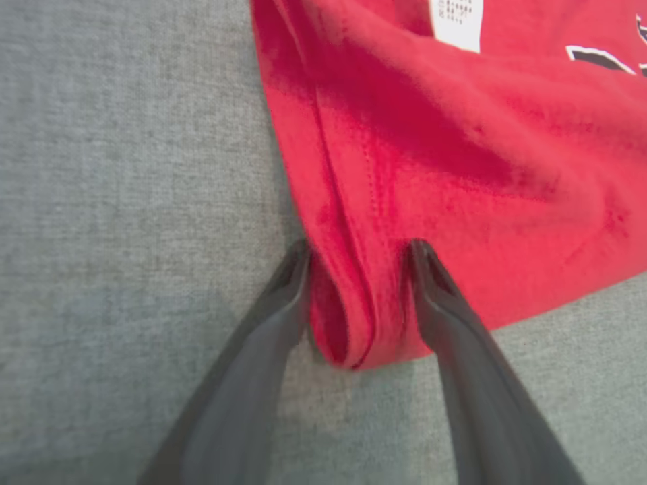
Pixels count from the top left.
Question: Find the distance between the point at 40,130 and the camera.
A) 8.0 cm B) 16.1 cm
Answer: A)

Question: Camera-to-point at 106,89 range?
A) 5.6 cm B) 19.2 cm C) 8.4 cm D) 12.7 cm
Answer: C)

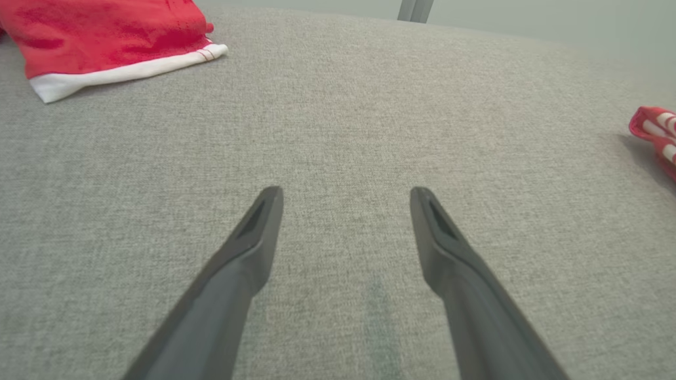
Question: Find the distance between the point at 590,64 and the camera.
A) 34.5 cm B) 23.2 cm C) 51.1 cm
Answer: A)

Question: Camera-to-point at 625,134 range?
A) 60.5 cm B) 96.1 cm C) 38.0 cm D) 23.9 cm
Answer: D)

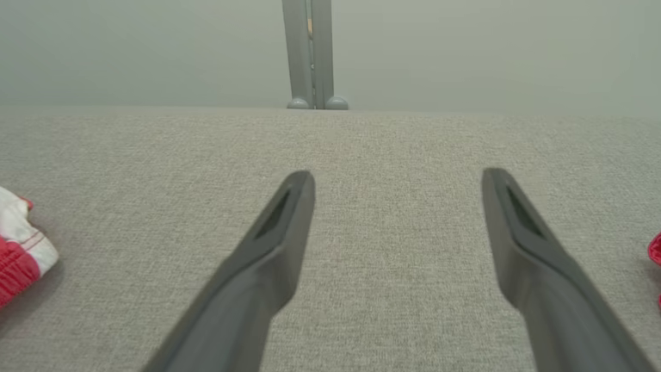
Question: Find the distance between the point at 63,236 and the camera.
A) 17.0 cm B) 27.6 cm
Answer: B)

Question: Camera-to-point at 213,97 range?
A) 75.1 cm B) 148.3 cm
Answer: A)

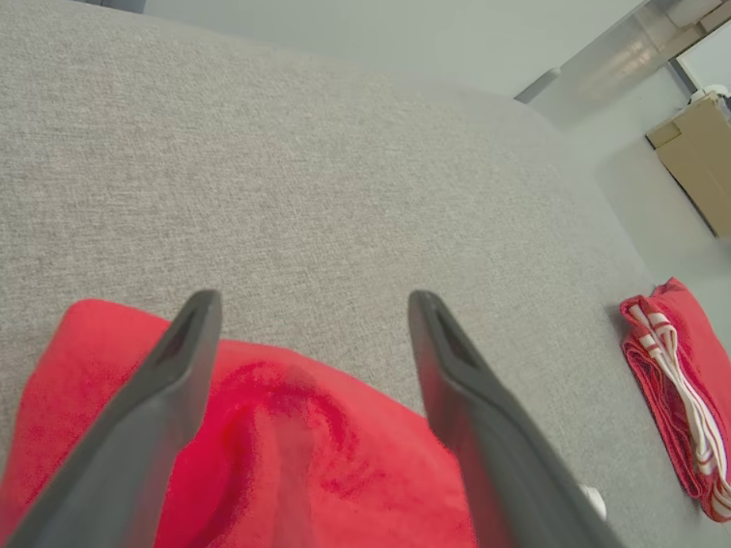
Question: Find the distance between the point at 352,216 and the camera.
A) 13.2 cm B) 26.2 cm
Answer: B)

Question: Camera-to-point at 685,21 range?
A) 397.4 cm B) 219.7 cm
Answer: A)

